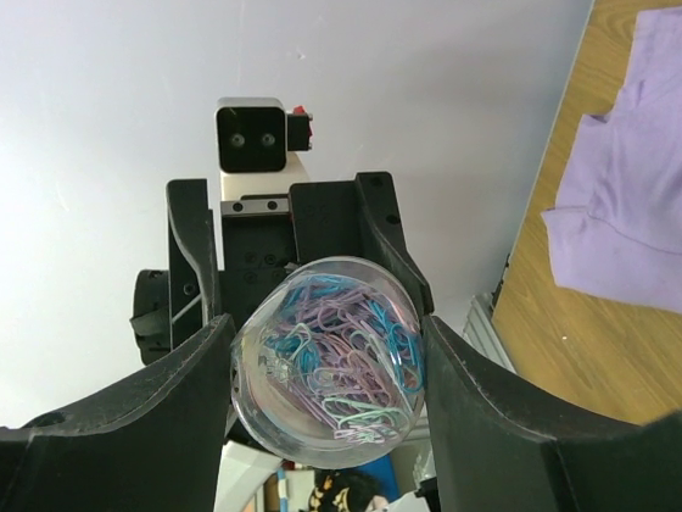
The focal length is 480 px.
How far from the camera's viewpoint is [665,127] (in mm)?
307

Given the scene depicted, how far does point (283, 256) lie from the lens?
0.889 feet

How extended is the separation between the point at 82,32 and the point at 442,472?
465 mm

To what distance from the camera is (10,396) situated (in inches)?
27.15

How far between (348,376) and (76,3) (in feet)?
1.395

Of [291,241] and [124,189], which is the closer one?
[291,241]

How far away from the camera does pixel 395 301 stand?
0.149m

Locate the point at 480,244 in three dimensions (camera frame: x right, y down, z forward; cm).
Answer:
(18.5, -1.5, 63.2)

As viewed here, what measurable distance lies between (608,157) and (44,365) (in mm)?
721

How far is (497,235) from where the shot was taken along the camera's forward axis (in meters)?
0.627

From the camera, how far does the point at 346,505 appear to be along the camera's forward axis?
6.034 feet

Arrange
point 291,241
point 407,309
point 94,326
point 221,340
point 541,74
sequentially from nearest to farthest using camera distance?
point 221,340, point 407,309, point 291,241, point 541,74, point 94,326

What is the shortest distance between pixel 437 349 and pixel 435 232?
509mm

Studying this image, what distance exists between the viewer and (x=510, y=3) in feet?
1.465

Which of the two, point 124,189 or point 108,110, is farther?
point 124,189

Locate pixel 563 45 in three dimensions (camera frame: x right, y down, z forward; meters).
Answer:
(0.224, -0.212, 0.477)

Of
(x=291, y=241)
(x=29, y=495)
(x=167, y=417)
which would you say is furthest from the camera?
(x=291, y=241)

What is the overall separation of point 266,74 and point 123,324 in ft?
1.261

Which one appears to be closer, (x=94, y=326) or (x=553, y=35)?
(x=553, y=35)

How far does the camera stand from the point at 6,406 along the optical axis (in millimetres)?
701

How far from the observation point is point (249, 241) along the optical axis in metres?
0.273

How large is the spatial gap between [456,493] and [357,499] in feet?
6.482

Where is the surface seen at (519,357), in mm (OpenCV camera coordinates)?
(218, 125, 578)
